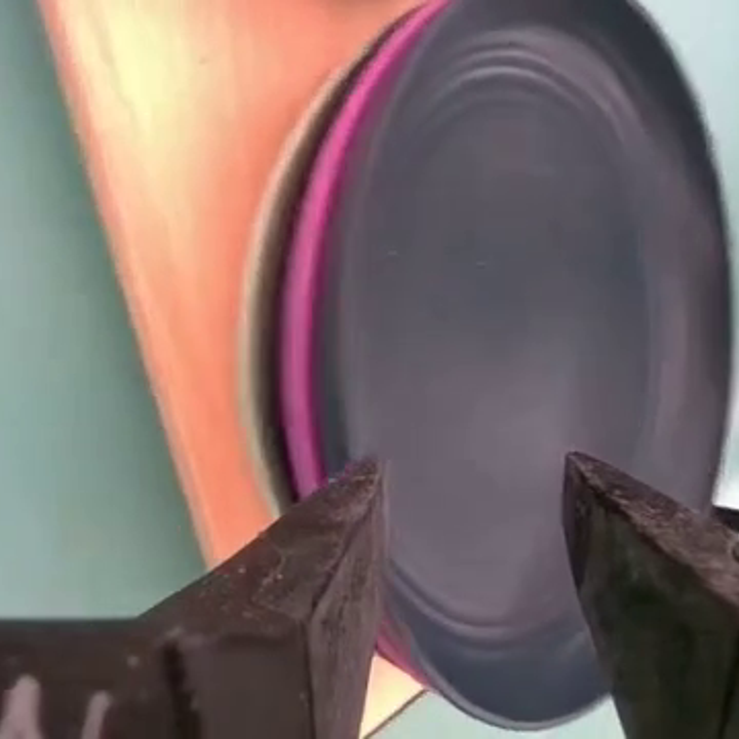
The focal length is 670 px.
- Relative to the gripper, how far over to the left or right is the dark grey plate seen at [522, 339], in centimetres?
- The lateral move that lines the hand up with the dark grey plate seen at [522, 339] is 2.2cm to the right.
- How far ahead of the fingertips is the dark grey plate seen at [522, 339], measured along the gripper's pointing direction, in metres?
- Ignoring sideways offset, the dark grey plate seen at [522, 339] is ahead of the fingertips along the gripper's pointing direction by 0.096m.
